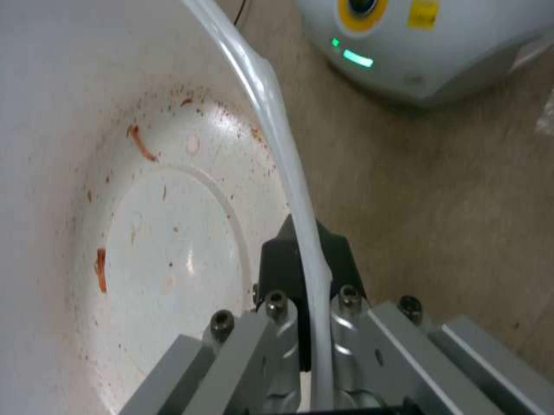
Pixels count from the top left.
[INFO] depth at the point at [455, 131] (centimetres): 62.8
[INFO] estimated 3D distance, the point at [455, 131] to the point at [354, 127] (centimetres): 22.4
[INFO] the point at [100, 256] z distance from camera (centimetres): 21.1
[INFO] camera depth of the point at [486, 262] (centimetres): 61.1
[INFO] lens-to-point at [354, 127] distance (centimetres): 72.5
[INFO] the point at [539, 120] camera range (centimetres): 56.6
